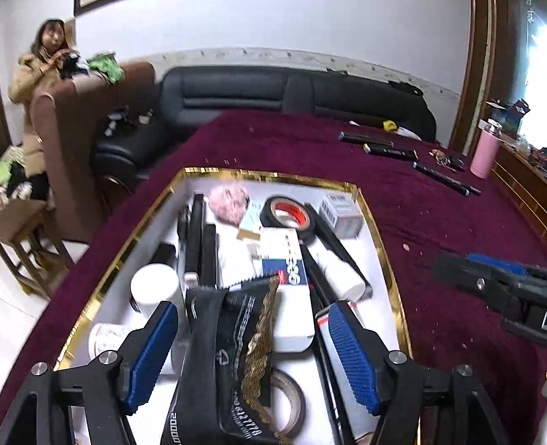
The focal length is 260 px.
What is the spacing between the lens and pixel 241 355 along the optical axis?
5.27 inches

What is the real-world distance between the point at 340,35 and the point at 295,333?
71.23 inches

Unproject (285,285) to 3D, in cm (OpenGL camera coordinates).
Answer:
(0.9, -4.7, -18.8)

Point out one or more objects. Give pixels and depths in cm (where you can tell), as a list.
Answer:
- black pouch (233, 375): 11.7 cm
- crowded gold-rimmed tray (383, 249)

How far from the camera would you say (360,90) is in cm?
138.7

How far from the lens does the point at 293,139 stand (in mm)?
544

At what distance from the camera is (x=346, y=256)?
0.249 m

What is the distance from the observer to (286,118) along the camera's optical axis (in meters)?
0.663

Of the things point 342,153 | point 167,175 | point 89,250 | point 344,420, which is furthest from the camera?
point 342,153

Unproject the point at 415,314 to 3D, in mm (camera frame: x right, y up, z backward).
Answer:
(141, -86, -212)

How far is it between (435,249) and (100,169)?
139.6cm

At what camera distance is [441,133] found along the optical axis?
164.3 cm

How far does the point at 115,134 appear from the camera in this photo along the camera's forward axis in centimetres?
110.7

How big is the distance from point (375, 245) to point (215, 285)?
15.6 cm

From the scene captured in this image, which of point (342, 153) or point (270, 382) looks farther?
point (342, 153)

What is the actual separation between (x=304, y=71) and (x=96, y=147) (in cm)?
127.1

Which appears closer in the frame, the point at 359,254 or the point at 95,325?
the point at 95,325

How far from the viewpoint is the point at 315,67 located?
148.9 cm
